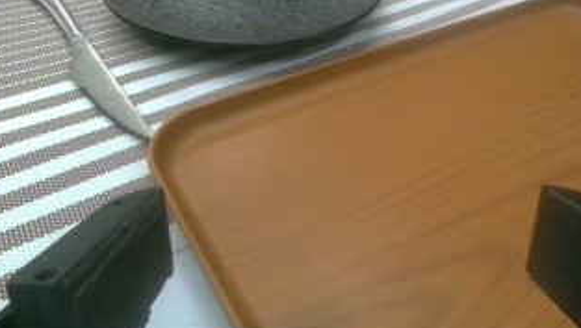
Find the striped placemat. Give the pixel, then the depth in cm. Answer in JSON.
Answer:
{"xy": [0, 130], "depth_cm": 21.8}

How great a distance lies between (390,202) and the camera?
0.18 metres

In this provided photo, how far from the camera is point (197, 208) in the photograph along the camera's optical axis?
180mm

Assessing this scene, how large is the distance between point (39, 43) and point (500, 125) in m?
0.30

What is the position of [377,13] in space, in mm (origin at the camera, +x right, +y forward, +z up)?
(69, 316, 118)

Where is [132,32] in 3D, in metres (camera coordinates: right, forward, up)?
(-0.112, 0.297, 0.094)

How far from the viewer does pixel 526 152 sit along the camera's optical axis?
0.21 m

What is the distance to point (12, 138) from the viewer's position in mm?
214

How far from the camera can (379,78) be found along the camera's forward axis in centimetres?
25.1

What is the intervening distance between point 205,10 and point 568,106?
24.6cm

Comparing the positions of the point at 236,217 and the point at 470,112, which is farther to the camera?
the point at 470,112

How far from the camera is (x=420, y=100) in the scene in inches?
9.34

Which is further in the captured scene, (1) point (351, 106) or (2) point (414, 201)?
(1) point (351, 106)

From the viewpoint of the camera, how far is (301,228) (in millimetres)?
174

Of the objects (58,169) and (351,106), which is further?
(351,106)

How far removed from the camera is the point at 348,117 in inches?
8.84

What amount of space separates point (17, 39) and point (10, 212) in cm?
16.2

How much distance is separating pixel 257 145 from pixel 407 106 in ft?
0.30
